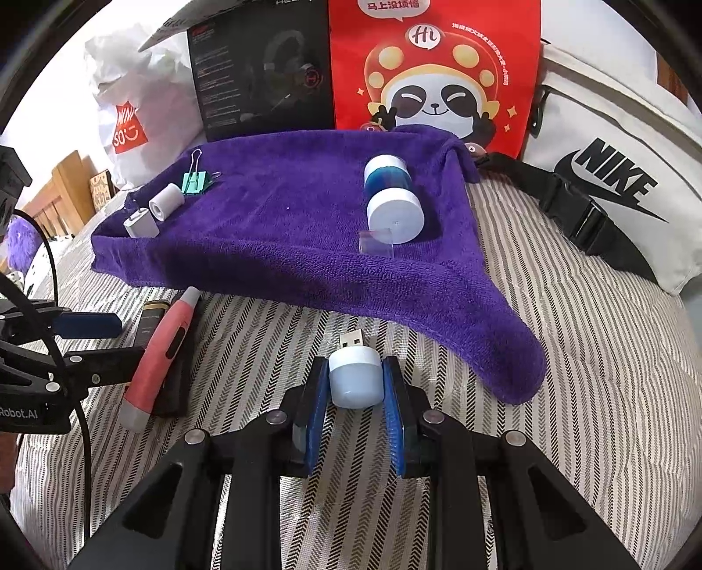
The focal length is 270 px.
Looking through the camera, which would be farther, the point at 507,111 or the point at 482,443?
the point at 507,111

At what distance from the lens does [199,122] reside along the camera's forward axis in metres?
0.30

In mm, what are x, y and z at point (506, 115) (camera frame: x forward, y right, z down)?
(215, 168, -204)

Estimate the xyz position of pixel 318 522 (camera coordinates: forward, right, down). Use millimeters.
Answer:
(81, -15, 91)

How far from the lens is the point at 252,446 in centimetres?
6.1

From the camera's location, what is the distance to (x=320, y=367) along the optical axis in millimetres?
107

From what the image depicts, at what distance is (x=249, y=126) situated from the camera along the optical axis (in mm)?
300

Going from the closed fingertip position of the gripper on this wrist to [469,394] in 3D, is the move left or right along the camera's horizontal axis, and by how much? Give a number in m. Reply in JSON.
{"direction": "right", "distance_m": 0.052}

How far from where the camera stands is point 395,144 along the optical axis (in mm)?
245

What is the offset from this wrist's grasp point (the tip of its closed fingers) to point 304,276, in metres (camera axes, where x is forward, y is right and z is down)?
(0.000, -0.026, -0.047)

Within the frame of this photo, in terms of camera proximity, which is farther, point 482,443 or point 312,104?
point 312,104

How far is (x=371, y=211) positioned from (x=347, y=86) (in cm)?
20.1

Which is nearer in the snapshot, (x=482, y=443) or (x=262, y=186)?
(x=482, y=443)

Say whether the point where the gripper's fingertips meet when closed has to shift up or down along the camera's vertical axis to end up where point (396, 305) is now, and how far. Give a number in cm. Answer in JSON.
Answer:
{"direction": "up", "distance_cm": 3.3}

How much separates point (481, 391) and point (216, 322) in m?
0.15

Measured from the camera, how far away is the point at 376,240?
0.14 metres

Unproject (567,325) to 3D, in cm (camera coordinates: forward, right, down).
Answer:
(13.3, 13.5, 1.8)

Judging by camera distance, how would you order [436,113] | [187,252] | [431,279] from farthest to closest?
1. [436,113]
2. [187,252]
3. [431,279]

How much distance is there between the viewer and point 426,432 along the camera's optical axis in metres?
0.07

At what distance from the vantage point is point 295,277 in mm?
132

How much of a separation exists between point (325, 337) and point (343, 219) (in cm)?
9.9

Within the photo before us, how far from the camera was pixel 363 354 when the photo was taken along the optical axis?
109 millimetres

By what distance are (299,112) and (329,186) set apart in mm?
151

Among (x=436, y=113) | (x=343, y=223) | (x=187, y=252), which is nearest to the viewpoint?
(x=187, y=252)

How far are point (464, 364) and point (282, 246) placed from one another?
107 mm

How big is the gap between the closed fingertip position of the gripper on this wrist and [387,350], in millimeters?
18

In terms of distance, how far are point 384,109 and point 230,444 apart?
0.32 m
